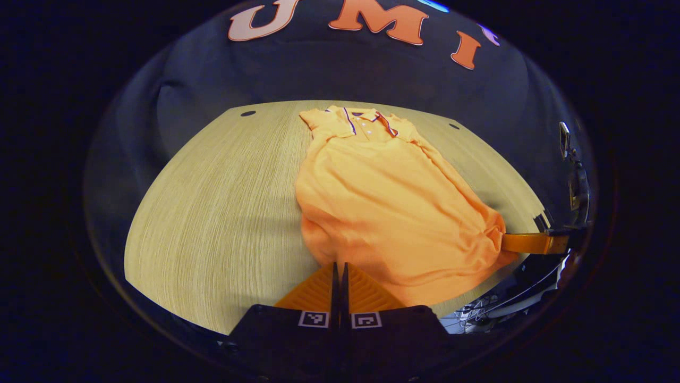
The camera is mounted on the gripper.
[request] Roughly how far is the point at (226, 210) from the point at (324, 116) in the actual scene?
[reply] Approximately 351 mm.
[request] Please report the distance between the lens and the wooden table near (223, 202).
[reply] Approximately 201 mm.
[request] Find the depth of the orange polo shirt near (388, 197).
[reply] Approximately 233 mm.
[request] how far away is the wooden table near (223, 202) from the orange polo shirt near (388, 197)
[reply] Approximately 236 mm.
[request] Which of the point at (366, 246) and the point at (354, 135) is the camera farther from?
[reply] The point at (354, 135).
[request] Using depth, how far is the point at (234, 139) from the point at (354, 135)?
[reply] Approximately 282 mm.
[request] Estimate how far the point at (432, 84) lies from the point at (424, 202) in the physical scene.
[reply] Approximately 712 mm.
